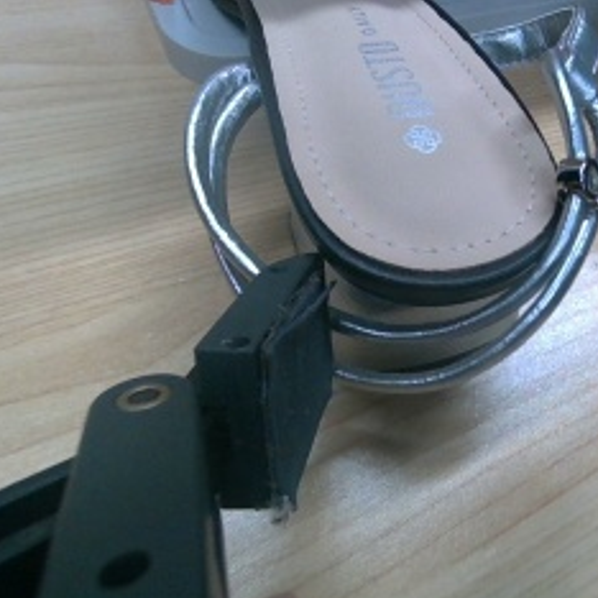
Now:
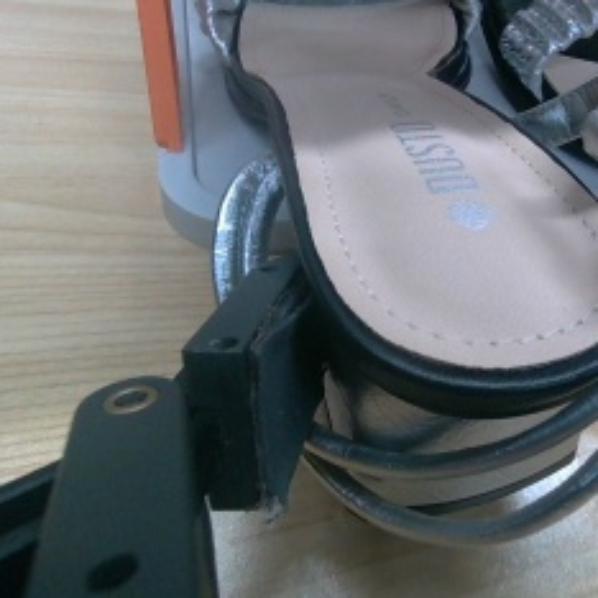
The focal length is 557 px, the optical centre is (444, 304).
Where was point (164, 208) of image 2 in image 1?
[166, 52]
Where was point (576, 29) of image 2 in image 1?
out of view
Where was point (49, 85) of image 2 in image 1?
out of view
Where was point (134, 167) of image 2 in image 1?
[124, 22]
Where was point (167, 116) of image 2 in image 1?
out of view
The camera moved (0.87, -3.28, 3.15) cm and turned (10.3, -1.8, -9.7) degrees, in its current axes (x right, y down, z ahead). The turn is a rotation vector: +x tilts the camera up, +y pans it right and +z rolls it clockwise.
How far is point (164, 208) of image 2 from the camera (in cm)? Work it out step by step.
Match in image 1: (166, 52)
Lens distortion: small
With the camera's turn undone = (166, 52) rotated by (-10.3, 1.8, 9.7) degrees = (239, 129)
Parallax in y = 129 - 208 = -79 px
Pixels from centre = 129 - 304 = -175 px
Depth = (focal length * move down - pixels from centre * move ahead) / parallax = (557 * (-3.28) - (-175) * 3.15) / (-79) = (-1826.96 - (-551.25)) / (-79) = -1275.71 / (-79) = 16.1 cm
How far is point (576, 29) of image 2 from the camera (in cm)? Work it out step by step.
Match in image 1: out of view, so can't triangulate
Depth by eye ~ 19.2 cm
